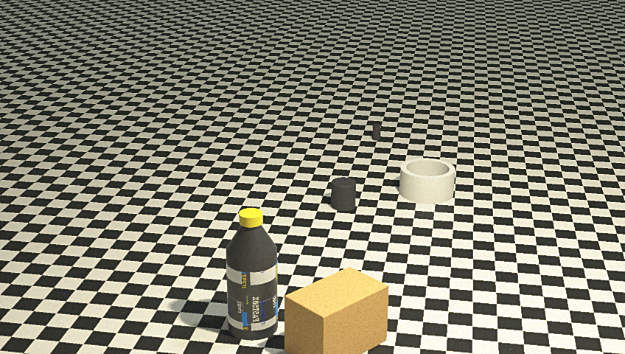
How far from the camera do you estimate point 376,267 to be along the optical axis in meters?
1.380

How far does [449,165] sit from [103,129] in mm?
756

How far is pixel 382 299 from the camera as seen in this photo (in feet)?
3.807

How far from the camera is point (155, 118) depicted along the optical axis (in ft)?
6.605

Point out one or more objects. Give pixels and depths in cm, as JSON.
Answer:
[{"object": "cylinder", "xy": [343, 194], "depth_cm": 155.4}, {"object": "box", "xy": [337, 315], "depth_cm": 110.6}]

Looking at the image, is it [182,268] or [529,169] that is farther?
[529,169]

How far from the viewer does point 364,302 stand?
1.136m

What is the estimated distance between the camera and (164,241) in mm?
1455

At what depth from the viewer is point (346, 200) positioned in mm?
1558

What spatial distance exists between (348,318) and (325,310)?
38mm

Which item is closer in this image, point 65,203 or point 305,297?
point 305,297

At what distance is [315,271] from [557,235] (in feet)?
1.354

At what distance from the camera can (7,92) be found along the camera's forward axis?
2.180m

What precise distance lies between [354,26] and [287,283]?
1.645 metres

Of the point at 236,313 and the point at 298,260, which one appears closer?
the point at 236,313

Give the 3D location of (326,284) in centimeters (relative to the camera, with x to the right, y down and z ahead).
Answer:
(1.7, 13.6, 116.3)

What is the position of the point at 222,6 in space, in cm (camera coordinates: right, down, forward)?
(-30.2, -57.6, 310.3)

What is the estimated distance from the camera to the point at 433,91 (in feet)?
7.276
